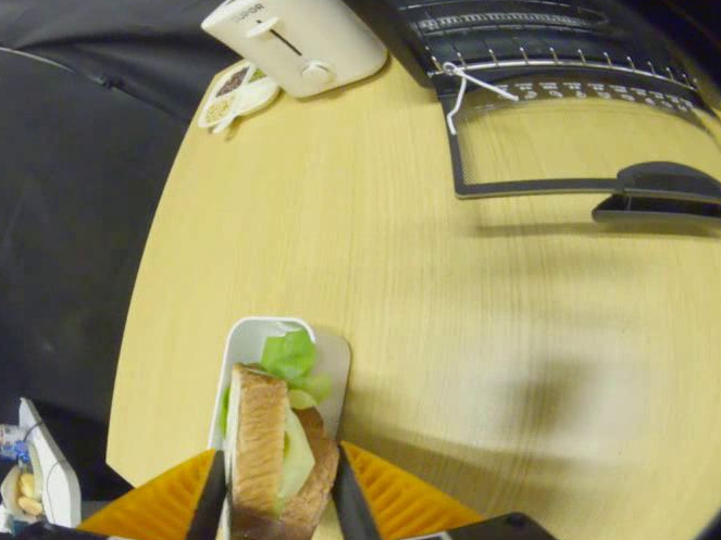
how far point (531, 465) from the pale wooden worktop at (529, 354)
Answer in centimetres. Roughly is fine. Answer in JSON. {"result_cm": 7}
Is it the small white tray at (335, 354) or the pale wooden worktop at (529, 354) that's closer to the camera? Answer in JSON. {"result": "pale wooden worktop"}
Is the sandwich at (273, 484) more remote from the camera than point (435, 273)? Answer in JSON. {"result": false}
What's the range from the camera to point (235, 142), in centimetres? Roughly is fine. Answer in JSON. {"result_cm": 44}
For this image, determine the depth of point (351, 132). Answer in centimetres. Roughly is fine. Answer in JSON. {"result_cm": 34}
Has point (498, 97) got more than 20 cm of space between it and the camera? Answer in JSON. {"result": true}
